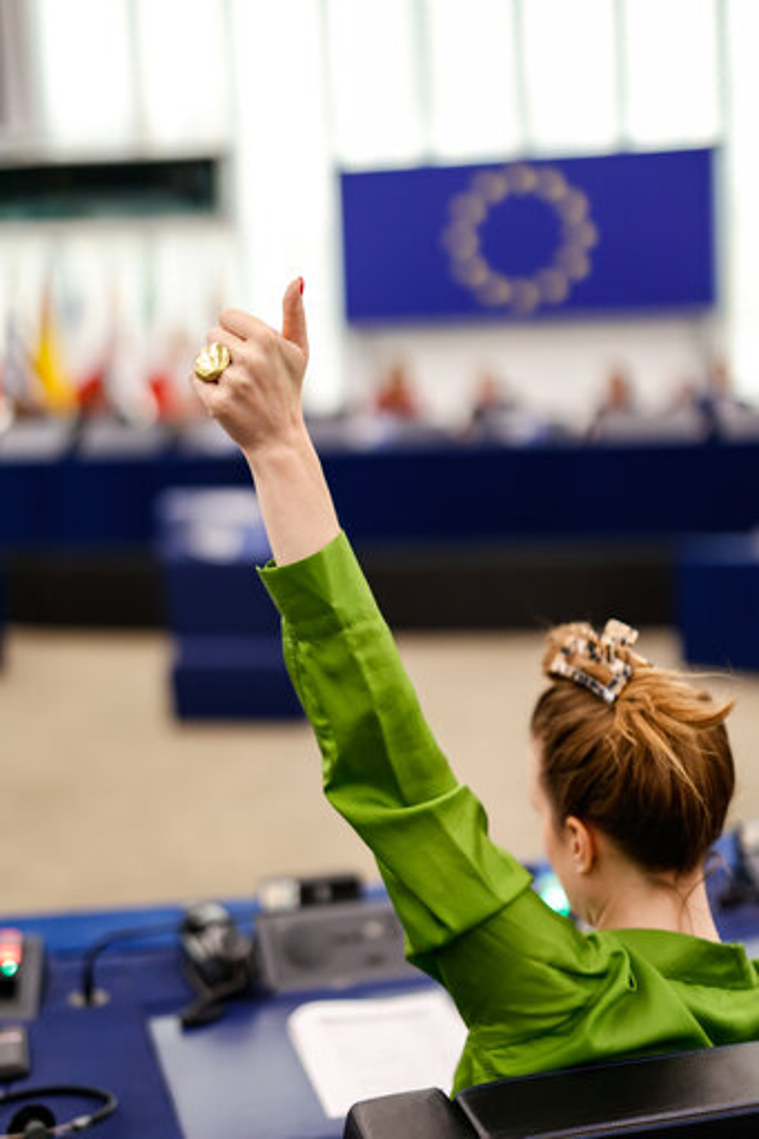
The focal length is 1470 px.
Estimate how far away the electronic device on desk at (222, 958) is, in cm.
235.5
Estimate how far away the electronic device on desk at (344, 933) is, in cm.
247.7
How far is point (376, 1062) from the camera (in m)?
2.174
